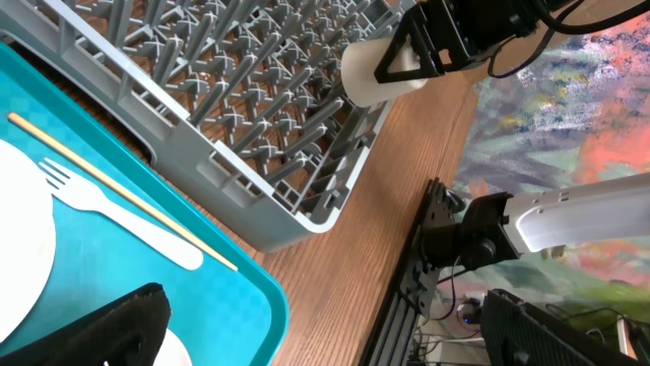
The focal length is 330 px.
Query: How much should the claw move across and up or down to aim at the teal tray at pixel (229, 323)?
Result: Left by 3.9in, then down by 8.0in
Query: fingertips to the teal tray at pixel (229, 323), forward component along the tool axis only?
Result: Roughly 6.6in
